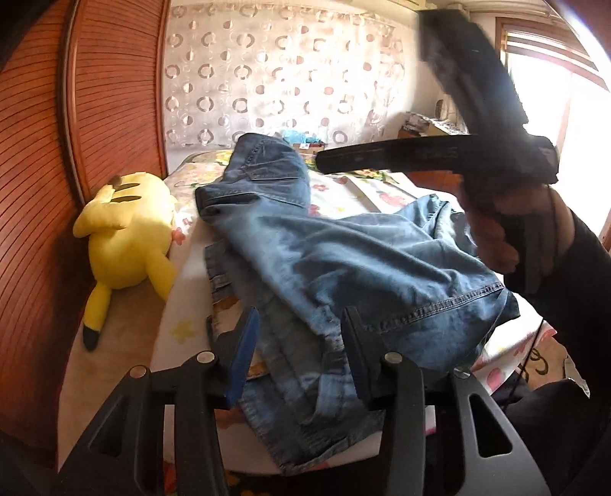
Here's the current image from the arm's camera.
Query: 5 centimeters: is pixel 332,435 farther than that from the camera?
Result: Yes.
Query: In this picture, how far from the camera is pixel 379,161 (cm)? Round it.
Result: 11 centimeters.
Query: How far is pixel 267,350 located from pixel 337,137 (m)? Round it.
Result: 2.21 meters.
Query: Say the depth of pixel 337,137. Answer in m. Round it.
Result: 2.00 meters.
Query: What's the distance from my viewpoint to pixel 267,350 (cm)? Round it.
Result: 16 centimeters.
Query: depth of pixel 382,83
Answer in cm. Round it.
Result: 165 centimeters.
